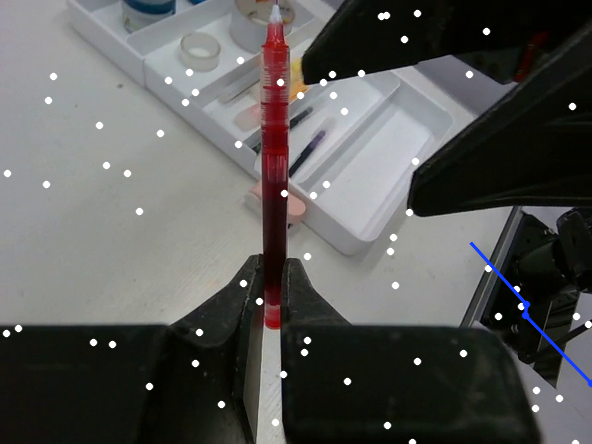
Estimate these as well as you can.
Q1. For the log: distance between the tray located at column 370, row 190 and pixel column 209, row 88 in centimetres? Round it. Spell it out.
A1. Twenty-three centimetres

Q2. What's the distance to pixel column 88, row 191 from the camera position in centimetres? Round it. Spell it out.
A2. Thirty-six centimetres

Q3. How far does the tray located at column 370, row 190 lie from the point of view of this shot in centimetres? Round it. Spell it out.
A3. Forty-six centimetres

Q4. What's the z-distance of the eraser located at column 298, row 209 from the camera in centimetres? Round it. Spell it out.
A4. Thirty-seven centimetres

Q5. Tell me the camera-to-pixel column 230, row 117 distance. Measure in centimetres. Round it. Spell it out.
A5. Forty-four centimetres

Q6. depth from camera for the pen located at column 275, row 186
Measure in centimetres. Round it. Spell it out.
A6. Thirteen centimetres

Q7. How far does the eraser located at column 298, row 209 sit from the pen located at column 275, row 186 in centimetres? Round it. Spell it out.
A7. Twenty-four centimetres

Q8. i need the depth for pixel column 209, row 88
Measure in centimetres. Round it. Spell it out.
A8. Forty-two centimetres

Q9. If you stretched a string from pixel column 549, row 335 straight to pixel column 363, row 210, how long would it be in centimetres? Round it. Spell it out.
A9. Twenty-eight centimetres

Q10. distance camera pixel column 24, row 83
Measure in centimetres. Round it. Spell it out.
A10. Thirty-nine centimetres

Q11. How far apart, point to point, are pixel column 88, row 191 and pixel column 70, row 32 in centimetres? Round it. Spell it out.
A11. Twenty-three centimetres

